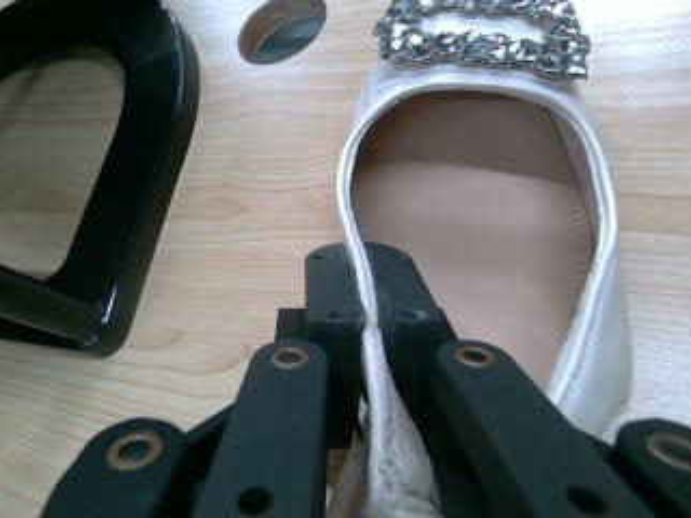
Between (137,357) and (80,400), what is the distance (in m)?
0.03

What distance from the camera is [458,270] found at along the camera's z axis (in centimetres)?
15.5

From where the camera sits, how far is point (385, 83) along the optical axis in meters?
0.15

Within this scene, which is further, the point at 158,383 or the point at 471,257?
the point at 158,383

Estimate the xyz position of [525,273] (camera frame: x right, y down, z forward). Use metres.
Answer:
(0.054, 0.004, 0.144)

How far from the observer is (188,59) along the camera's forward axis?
0.24m

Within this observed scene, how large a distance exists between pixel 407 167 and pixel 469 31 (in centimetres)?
5.7

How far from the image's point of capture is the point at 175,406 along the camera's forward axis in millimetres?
170

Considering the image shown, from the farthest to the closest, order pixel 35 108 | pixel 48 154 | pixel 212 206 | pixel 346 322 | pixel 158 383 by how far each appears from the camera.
pixel 35 108
pixel 48 154
pixel 212 206
pixel 158 383
pixel 346 322

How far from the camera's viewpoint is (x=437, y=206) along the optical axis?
170 mm

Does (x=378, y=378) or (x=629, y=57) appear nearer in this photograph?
(x=378, y=378)

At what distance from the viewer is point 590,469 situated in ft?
0.17

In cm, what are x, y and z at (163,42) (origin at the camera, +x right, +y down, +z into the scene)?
(-9.8, -11.7, 24.5)

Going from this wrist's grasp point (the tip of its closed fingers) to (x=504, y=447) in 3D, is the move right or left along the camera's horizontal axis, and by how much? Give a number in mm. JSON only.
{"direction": "right", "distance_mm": 17}

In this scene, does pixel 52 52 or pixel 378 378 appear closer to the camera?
pixel 378 378

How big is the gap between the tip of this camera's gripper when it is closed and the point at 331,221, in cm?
7.3

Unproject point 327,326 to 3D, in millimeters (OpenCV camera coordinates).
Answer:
(-3, 12, 81)

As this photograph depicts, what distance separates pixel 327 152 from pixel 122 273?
0.10 meters

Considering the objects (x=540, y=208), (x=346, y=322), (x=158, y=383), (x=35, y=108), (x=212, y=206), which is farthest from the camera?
(x=35, y=108)

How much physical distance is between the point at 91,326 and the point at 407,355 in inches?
5.82

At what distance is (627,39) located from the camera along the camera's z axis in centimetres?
17.3

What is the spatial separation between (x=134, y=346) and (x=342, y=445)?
5.41 inches

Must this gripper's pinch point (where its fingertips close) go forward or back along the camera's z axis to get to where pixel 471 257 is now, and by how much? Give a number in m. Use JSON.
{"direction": "forward", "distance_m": 0.043}

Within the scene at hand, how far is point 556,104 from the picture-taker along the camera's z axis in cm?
13.6

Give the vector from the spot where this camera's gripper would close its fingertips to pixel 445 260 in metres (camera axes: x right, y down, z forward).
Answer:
(0.032, -0.008, 0.047)

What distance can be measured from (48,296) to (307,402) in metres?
0.14

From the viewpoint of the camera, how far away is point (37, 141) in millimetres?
267
